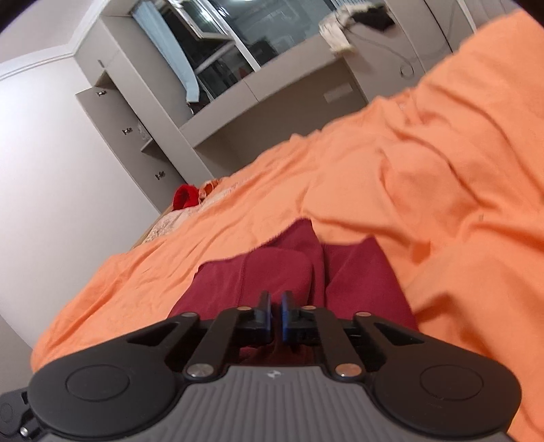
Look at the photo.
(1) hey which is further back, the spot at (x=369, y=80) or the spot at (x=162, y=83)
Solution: The spot at (x=162, y=83)
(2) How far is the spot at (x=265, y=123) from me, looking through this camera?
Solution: 7.1 ft
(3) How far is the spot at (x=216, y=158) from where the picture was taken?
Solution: 7.0 ft
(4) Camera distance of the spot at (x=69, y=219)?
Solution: 4.6 ft
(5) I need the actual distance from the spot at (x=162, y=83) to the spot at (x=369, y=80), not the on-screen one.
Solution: 5.5 ft
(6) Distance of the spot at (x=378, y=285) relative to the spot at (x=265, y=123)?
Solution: 7.5 ft
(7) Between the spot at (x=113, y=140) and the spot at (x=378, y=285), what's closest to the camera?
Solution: The spot at (x=378, y=285)
